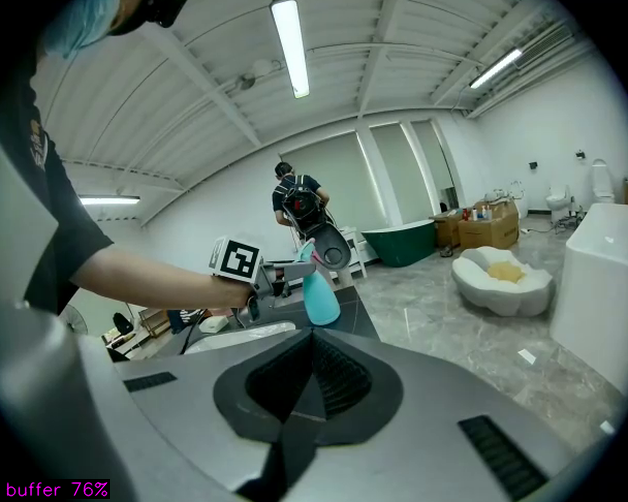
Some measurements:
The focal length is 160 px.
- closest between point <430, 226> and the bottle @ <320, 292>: bottle @ <320, 292>
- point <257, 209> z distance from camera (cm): 274
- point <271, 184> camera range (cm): 268
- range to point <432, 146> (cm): 248
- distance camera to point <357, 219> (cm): 280
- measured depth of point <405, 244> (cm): 215
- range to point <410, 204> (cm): 269
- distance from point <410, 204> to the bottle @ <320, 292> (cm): 313
